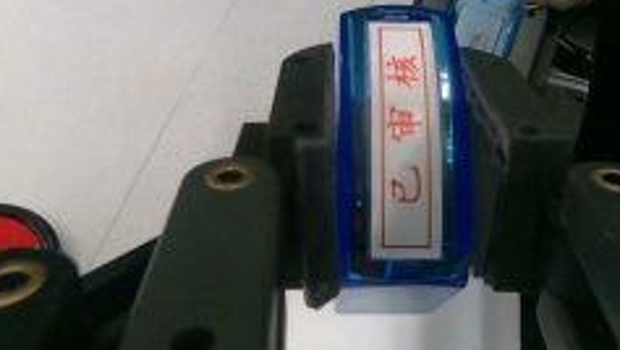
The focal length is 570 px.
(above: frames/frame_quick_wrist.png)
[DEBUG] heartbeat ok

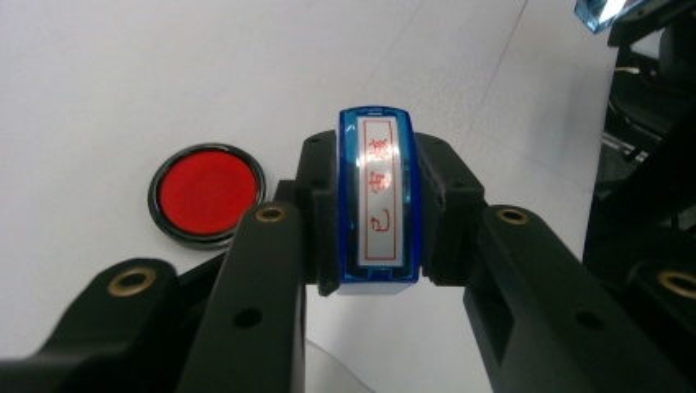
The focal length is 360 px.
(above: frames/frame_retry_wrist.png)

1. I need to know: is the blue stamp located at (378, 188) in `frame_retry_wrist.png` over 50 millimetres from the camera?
Yes
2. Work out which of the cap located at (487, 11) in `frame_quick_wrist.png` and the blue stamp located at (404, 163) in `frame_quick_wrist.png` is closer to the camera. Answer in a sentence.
Looking at the cap located at (487, 11) in `frame_quick_wrist.png` and the blue stamp located at (404, 163) in `frame_quick_wrist.png`, what sits nearer the lens is the blue stamp.
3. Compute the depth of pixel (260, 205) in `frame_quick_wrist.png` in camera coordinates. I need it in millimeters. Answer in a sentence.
Along the camera's viewing axis, pixel (260, 205) in `frame_quick_wrist.png` is 74 millimetres out.
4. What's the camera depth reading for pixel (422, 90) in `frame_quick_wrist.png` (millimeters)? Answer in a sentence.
Relative to the camera, pixel (422, 90) in `frame_quick_wrist.png` sits at a depth of 96 millimetres.
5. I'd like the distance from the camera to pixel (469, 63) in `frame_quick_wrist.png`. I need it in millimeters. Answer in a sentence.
Looking through the camera, pixel (469, 63) in `frame_quick_wrist.png` is about 105 millimetres away.
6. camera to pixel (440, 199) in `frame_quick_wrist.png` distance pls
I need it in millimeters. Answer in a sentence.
Pixel (440, 199) in `frame_quick_wrist.png` has a depth from the camera of 94 millimetres.
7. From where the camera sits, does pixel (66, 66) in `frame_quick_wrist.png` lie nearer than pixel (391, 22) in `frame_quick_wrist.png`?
No
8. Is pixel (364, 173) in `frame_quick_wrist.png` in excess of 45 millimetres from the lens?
Yes
